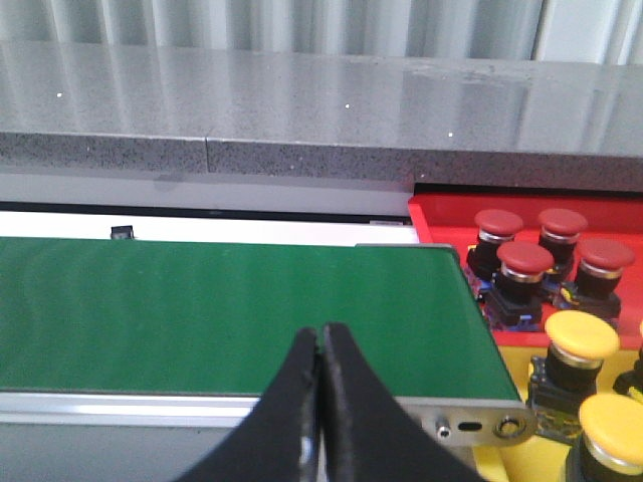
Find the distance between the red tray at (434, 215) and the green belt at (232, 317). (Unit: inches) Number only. 12.4
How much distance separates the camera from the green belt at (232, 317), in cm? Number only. 29.8
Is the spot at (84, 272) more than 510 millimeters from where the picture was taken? No.
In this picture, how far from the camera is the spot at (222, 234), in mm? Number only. 530
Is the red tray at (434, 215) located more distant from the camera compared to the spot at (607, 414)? Yes.
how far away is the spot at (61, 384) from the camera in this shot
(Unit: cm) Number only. 25.0
